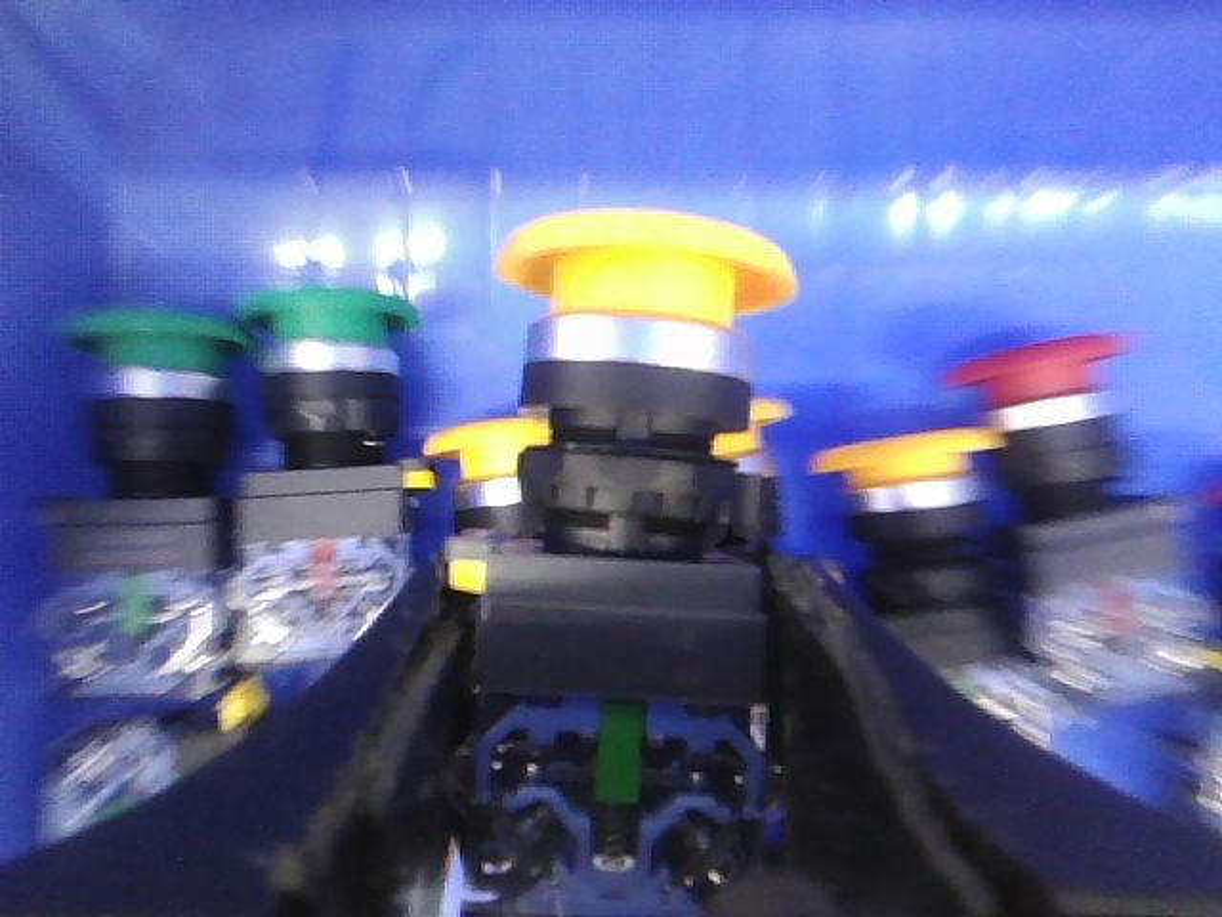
> in the frame, does the green cap at (333,314) sit left or right of the red mushroom-head button?
left
> Is the green cap at (333,314) less wide than 2.1 centimeters?
yes
